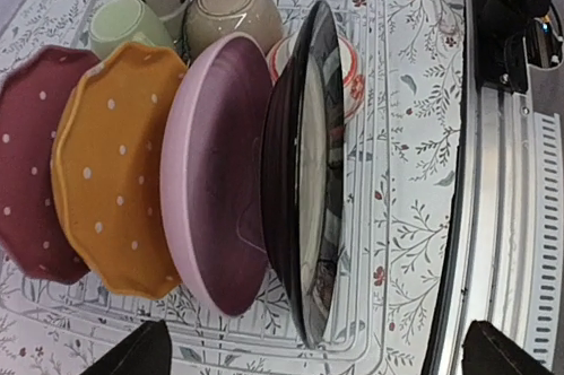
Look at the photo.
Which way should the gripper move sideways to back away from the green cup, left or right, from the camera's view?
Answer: Right.
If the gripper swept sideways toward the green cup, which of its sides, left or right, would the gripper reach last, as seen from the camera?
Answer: Left.
